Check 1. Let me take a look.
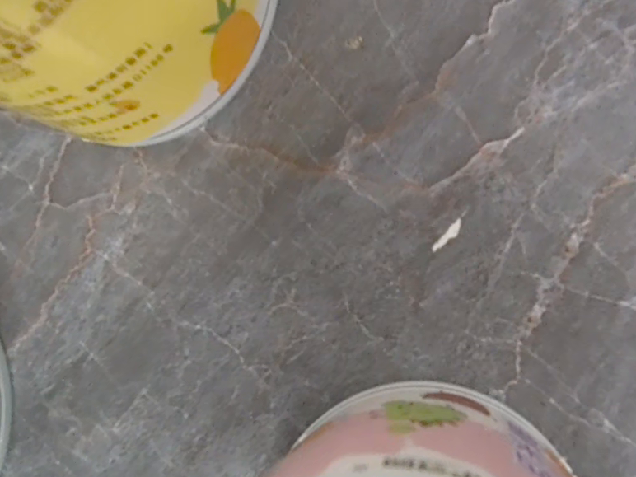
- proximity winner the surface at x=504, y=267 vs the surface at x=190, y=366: The surface at x=504, y=267.
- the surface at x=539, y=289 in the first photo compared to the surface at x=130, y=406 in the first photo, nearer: The surface at x=539, y=289 in the first photo.
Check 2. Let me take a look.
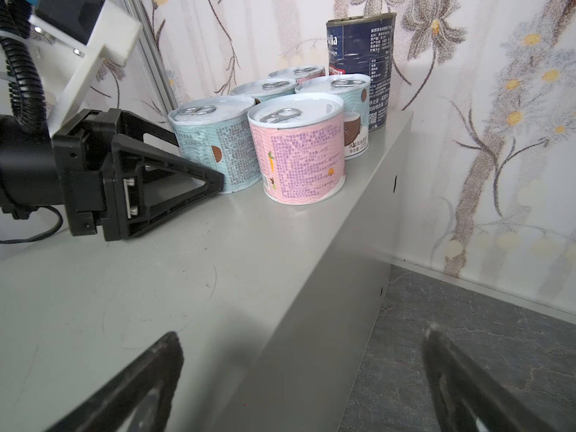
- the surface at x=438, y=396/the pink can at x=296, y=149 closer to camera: The surface at x=438, y=396.
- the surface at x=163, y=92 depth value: 28.6 inches.
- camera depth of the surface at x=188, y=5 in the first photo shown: 4.4 inches.
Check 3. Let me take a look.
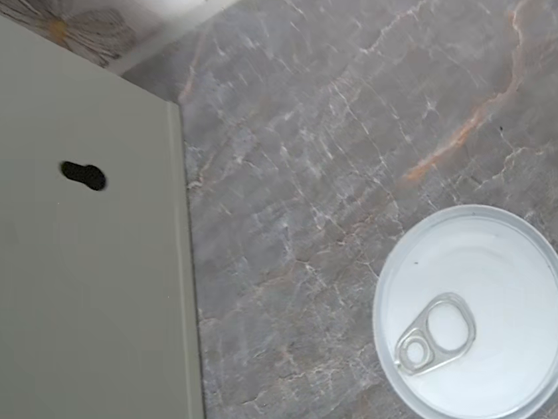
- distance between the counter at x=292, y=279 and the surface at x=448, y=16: 6.7 inches.
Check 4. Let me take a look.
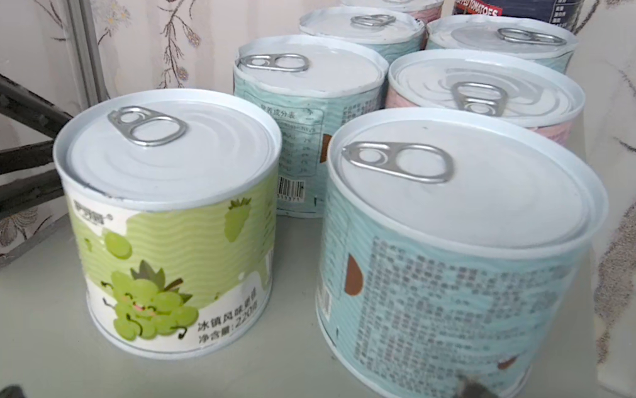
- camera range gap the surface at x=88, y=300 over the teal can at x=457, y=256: 1.5 inches.
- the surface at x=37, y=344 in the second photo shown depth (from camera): 5.3 inches.
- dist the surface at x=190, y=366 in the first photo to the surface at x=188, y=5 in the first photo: 2.9 inches.
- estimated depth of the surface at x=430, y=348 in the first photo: 4.8 inches.
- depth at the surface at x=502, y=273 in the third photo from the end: 19.2 inches.
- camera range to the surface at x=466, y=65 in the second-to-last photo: 9.2 inches.
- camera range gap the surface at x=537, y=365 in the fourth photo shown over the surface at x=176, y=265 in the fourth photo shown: 1.7 inches.
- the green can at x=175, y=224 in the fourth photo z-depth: 4.4 inches.
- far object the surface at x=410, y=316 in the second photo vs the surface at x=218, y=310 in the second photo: The surface at x=410, y=316 in the second photo.
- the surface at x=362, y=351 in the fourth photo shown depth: 5.6 inches.
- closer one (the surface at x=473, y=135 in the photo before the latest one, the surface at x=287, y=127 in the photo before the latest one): The surface at x=473, y=135 in the photo before the latest one.
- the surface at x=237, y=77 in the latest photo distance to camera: 7.4 inches.
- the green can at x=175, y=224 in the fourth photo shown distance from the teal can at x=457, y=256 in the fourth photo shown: 2.8 inches.
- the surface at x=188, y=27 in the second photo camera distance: 23.3 inches.
